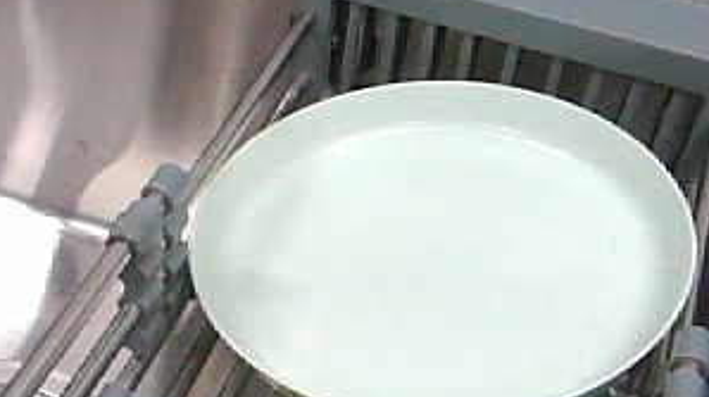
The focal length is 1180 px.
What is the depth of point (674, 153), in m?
0.478
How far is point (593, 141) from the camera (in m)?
0.453
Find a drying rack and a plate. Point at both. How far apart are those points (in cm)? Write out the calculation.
Drying rack: at (455, 20), depth ≈ 47.3 cm
Plate: at (434, 257), depth ≈ 43.0 cm
Gap in the image plane ≈ 9.7 cm
Depth gap = 47.3 - 43.0 = 4.3 cm
Straight-line distance = sqrt(gap in the image plane^2 + depth gap^2) = sqrt(9.7^2 + 4.3^2) = 10.6 cm
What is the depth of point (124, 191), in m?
0.598
